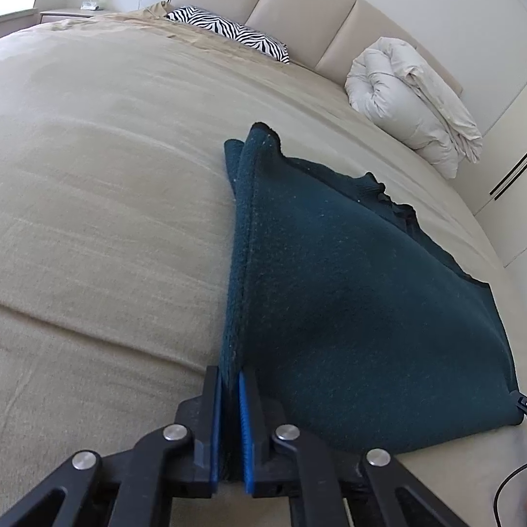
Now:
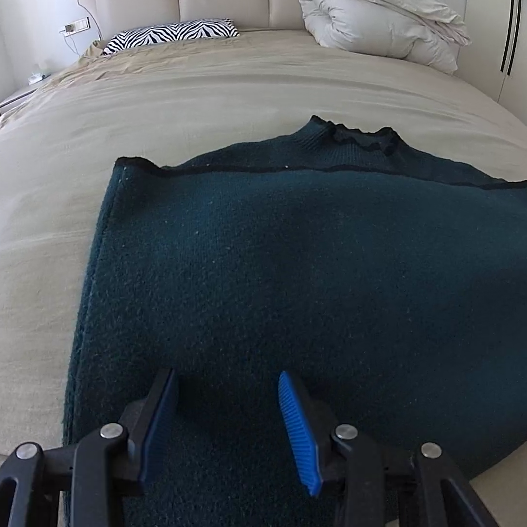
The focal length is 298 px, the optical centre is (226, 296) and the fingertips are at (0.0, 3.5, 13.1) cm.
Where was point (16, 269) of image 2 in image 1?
[134, 156]
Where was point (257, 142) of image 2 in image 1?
[332, 171]
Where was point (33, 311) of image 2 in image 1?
[159, 204]
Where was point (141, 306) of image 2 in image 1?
[294, 251]
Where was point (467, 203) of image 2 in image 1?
[449, 279]
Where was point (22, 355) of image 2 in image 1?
[148, 239]
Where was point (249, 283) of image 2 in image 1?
[359, 266]
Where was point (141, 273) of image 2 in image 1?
[291, 228]
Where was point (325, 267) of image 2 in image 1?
[386, 278]
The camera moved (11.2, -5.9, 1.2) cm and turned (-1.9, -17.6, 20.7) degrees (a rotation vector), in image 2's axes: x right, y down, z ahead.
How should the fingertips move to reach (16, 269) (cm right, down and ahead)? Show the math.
In image 1: (134, 156)
Lens distortion: too large to triangulate
Estimated depth: about 17.3 cm
Right of the camera: about -15.1 cm
Down from the camera: about -2.0 cm
From the fingertips = (right, down, depth) - fingertips = (-15.1, -2.0, 17.3) - (0.0, 3.5, 13.1) = (-15.1, -5.5, 4.2) cm
Between the fingers? no
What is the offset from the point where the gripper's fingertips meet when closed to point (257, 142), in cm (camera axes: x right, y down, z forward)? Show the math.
In image 1: (332, 171)
Lens distortion: large, but it has little effect on this depth
Without the rotation = (332, 171) rotated by (1.9, 17.6, -20.7) degrees = (386, 87)
Shift in x = 386 - 257 = 129 px
Pixels from centre = 386 - 226 = 160 px
Depth = (focal length * move right - pixels from centre * move ahead) / shift = (298 * 11.2 - 160 * 1.2) / 129 = (3337.6 - 192) / 129 = 3145.6 / 129 = 24.4 cm
Right of the camera: about 2.8 cm
Down from the camera: about -14.0 cm
From the fingertips = (right, down, depth) - fingertips = (2.8, -14.0, 24.4) - (0.0, 3.5, 13.1) = (2.8, -17.5, 11.3) cm
Between the fingers? no
